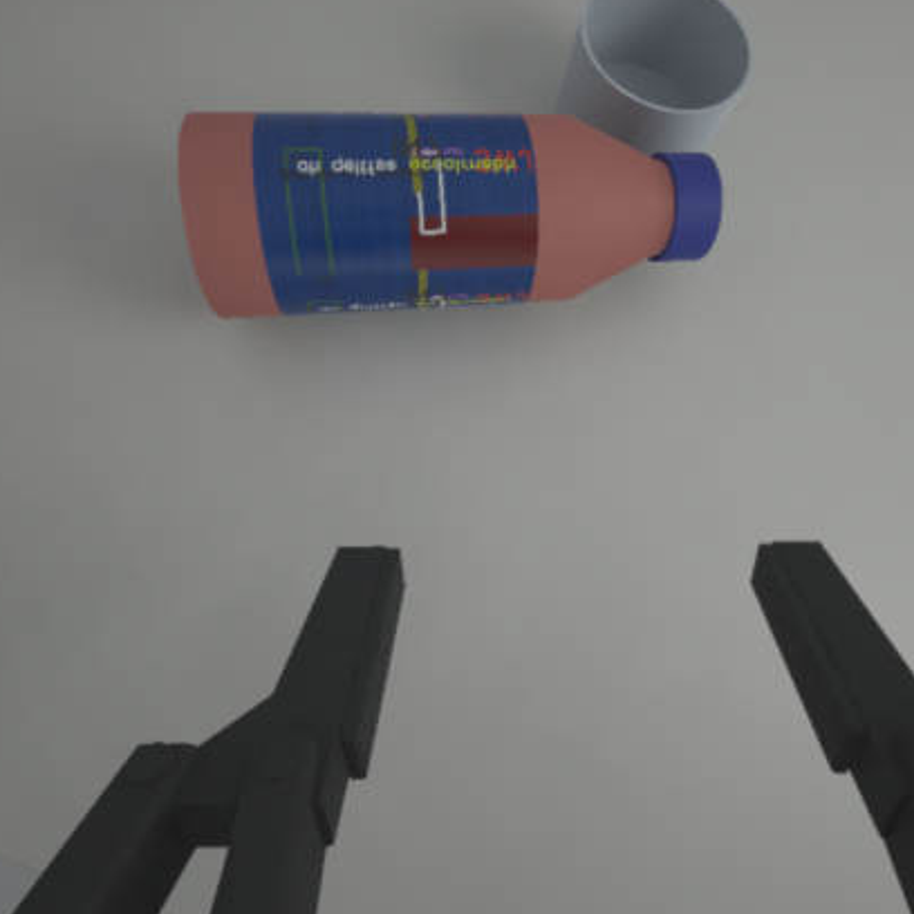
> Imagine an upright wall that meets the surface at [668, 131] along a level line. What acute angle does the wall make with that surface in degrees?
0 deg
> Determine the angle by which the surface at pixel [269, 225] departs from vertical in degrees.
54 deg
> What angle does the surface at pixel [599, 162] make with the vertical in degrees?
66 deg
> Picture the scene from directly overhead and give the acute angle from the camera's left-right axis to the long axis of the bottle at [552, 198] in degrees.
6 deg
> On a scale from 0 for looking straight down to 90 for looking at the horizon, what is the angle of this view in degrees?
13 deg
